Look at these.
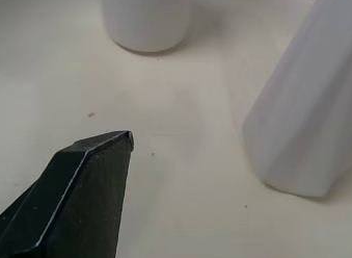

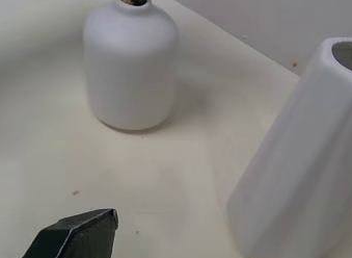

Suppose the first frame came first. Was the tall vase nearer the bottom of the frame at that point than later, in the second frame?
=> No
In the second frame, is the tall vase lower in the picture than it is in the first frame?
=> Yes
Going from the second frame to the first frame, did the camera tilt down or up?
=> Down
